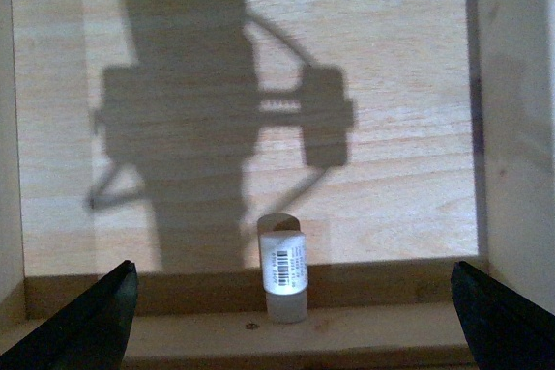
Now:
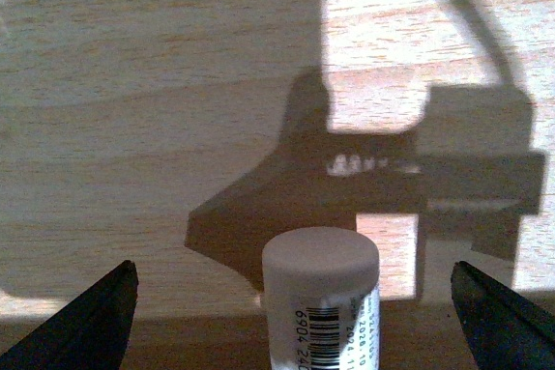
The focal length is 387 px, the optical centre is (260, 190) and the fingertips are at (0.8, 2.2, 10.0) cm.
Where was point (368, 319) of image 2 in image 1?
[299, 258]
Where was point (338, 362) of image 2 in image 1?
[288, 274]
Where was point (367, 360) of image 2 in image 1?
[300, 276]
